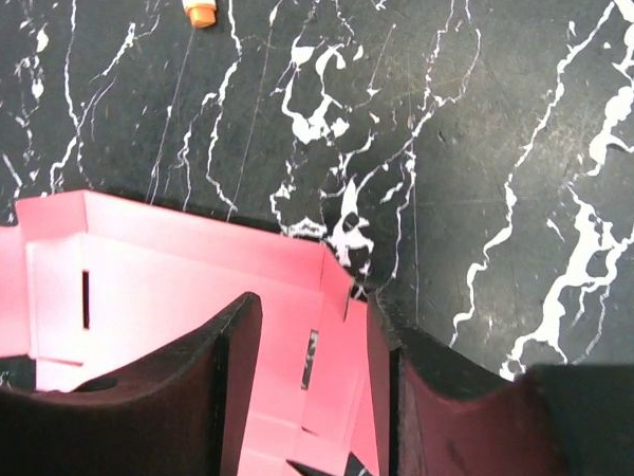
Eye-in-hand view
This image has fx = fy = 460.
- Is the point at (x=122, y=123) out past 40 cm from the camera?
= No
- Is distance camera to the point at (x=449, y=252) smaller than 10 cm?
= No
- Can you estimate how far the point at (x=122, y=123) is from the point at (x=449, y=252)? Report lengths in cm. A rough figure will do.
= 16
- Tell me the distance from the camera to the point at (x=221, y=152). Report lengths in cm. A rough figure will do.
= 21
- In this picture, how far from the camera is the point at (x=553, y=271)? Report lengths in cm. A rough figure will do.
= 19
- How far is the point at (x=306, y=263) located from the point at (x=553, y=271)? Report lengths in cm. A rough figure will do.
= 11
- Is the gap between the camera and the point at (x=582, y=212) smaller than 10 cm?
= No
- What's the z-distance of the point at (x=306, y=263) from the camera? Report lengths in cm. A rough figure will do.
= 21
